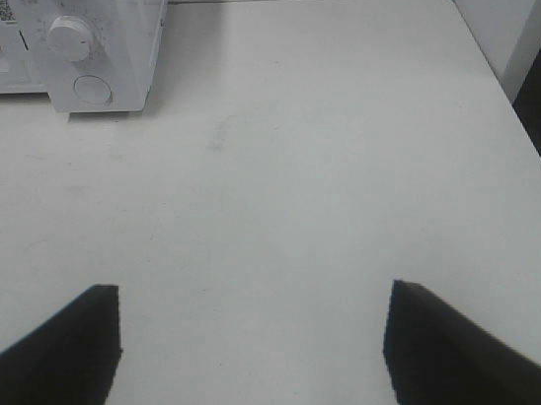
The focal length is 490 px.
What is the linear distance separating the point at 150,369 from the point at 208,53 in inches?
15.33

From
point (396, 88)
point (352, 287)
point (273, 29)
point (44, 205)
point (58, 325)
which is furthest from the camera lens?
point (273, 29)

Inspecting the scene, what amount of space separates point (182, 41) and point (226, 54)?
0.064m

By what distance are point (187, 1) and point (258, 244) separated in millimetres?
420

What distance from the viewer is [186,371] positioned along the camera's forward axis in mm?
358

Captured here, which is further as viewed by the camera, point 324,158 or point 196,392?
point 324,158

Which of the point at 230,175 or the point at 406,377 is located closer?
the point at 406,377

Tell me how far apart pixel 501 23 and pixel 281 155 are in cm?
30.8

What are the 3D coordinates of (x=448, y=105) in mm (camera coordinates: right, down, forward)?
(193, -105, 543)

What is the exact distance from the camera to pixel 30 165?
19.14 inches

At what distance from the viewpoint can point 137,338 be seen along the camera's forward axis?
37.4cm

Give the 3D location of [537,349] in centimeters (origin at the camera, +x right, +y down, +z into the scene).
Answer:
(19.2, 10.6, 37.0)

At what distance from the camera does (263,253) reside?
0.420 meters

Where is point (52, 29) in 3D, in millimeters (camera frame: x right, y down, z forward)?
(-187, -149, 417)

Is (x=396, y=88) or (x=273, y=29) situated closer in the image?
(x=396, y=88)

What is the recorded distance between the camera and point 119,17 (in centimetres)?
42.6

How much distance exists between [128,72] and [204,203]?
5.88 inches

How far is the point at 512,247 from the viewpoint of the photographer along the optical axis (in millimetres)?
426

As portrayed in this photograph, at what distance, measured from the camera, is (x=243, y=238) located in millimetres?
429

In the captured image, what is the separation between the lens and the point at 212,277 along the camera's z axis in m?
0.406

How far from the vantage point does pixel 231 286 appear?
0.401 m

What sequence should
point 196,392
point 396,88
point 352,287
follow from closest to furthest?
point 196,392, point 352,287, point 396,88

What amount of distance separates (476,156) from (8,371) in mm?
488
